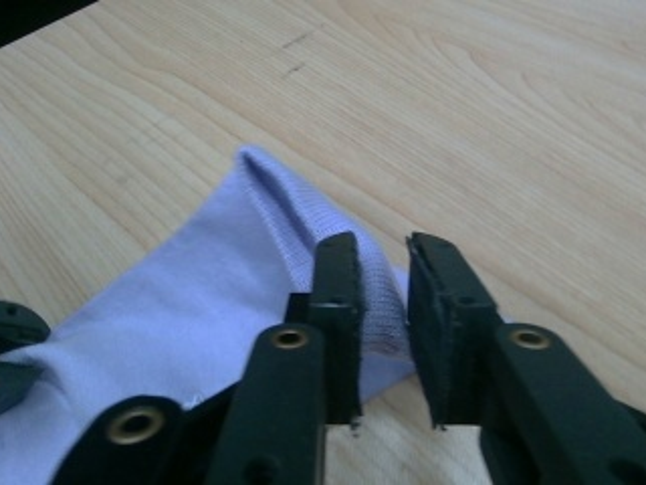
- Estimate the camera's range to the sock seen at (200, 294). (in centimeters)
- 13.6 cm
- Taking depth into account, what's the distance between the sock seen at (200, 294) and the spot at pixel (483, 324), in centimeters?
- 9.0 cm
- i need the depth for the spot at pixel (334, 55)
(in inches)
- 9.1 in
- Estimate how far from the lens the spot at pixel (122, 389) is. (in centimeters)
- 11.4 cm
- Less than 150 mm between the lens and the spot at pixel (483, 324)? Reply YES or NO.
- YES
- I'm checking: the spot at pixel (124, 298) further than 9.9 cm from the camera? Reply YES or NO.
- YES
